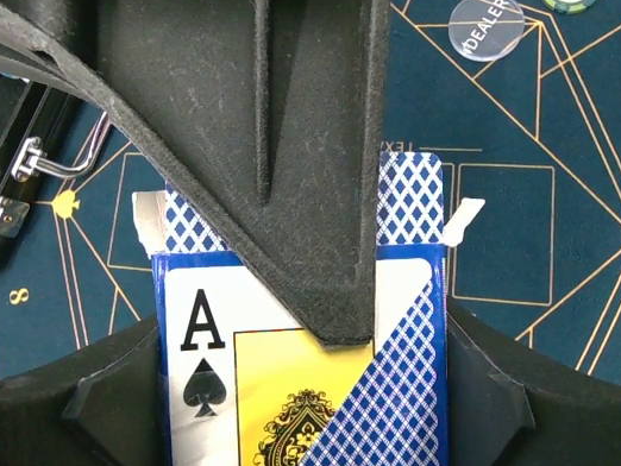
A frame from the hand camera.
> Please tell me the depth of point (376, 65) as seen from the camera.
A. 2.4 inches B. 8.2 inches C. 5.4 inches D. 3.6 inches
D.
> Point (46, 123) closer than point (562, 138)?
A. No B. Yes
A.
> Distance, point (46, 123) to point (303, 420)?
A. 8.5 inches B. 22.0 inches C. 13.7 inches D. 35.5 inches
C.
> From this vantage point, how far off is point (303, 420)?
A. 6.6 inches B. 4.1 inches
B.
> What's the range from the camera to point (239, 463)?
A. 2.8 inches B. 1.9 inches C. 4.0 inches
C.
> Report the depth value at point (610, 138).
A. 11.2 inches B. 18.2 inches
A.
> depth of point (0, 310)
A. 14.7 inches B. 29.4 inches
A.
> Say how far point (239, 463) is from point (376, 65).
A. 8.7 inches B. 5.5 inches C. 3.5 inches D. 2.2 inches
C.
